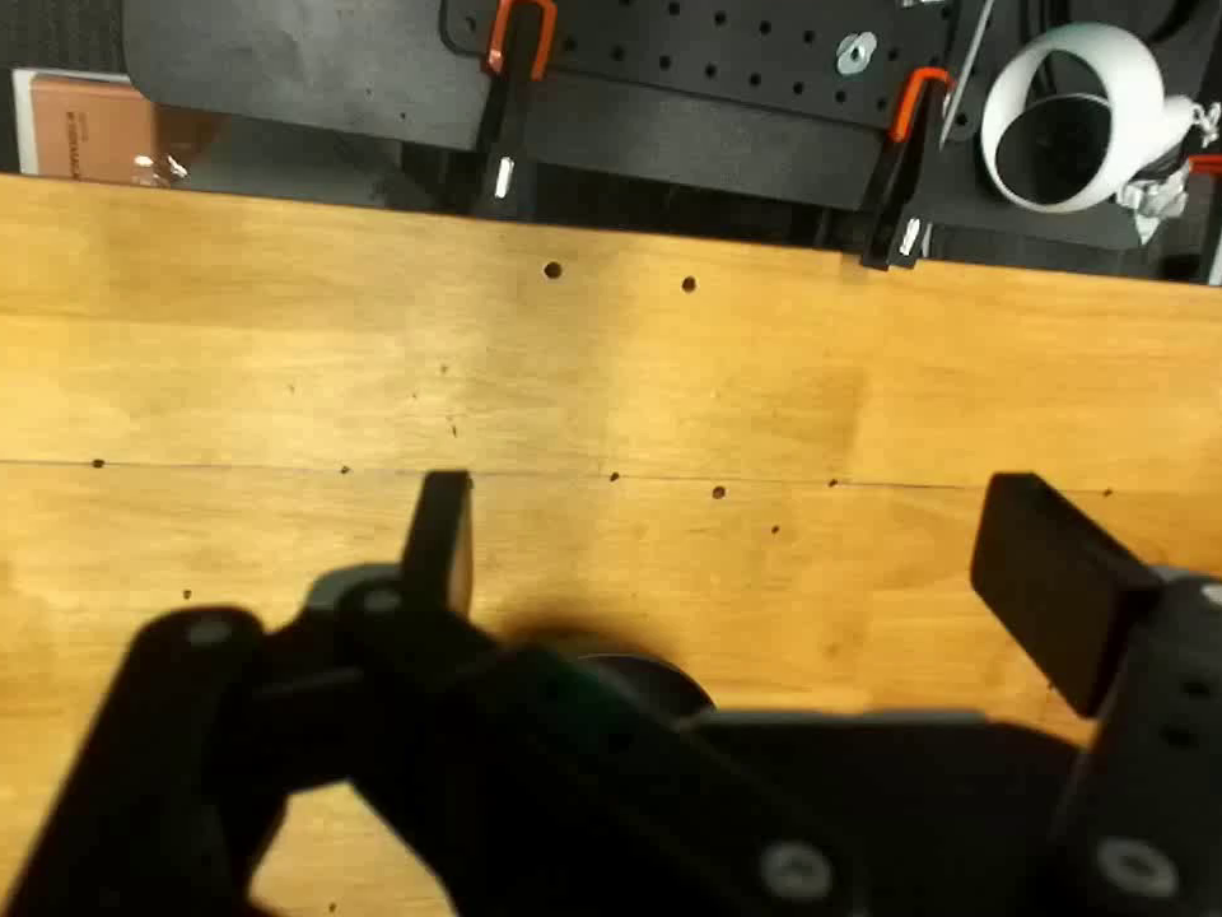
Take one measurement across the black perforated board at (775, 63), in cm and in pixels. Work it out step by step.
True size ≈ 24.3 cm
Edges: (551, 63), (946, 63)
Size in pixels = 946 - 551 = 395 px
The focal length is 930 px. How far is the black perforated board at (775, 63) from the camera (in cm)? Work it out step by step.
Distance from the camera = focal length × true size / size in pixels = 930 × 24.3 / 395 = 57.2 cm
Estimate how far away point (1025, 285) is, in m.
0.632
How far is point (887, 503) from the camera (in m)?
0.659
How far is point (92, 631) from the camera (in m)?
0.567
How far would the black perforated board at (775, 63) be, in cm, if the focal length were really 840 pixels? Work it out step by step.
Distance from the camera = focal length × true size / size in pixels = 840 × 24.3 / 395 = 51.7 cm
